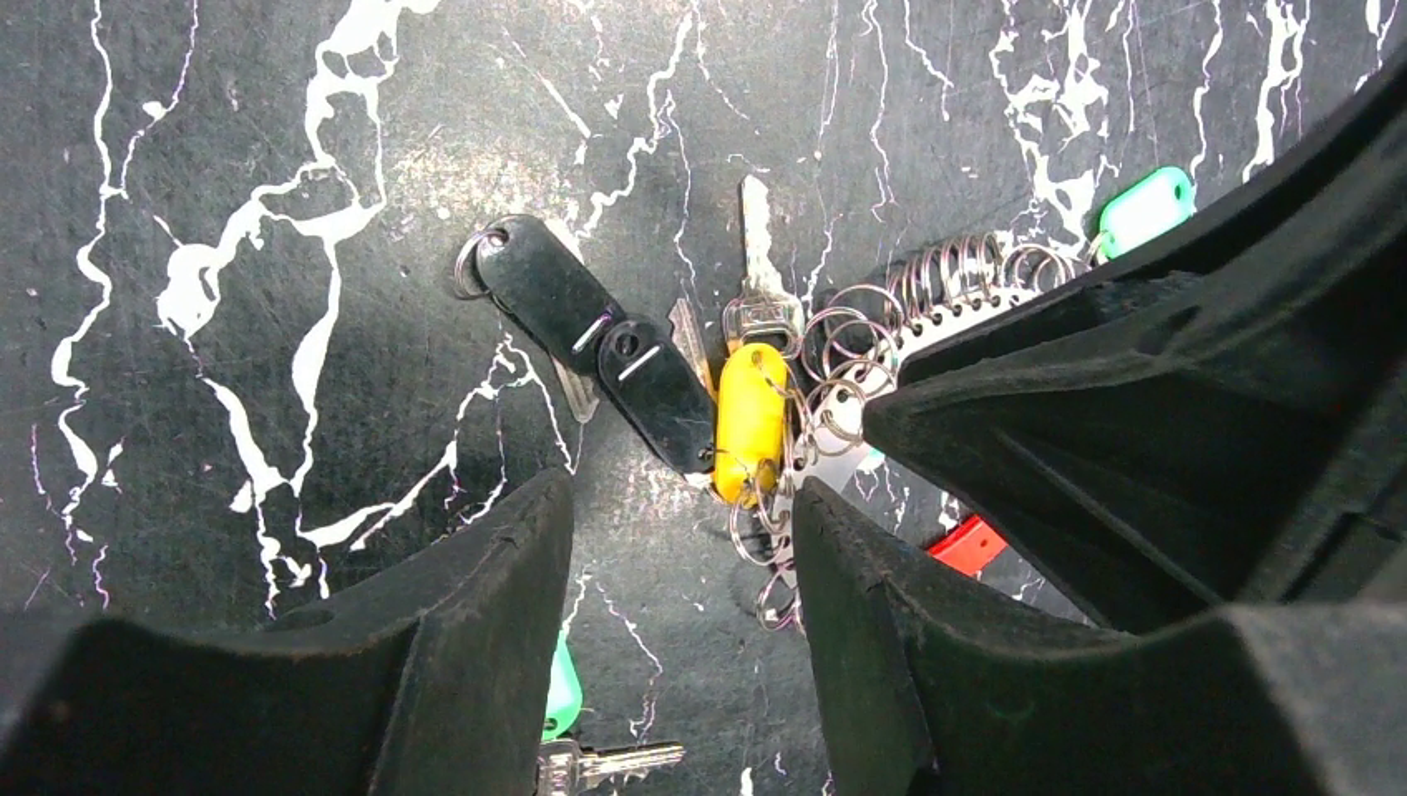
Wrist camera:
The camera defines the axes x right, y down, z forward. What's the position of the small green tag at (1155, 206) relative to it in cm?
[16.7, -7.1, 25.5]
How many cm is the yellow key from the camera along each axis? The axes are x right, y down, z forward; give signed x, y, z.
[1.6, -0.2, 20.1]
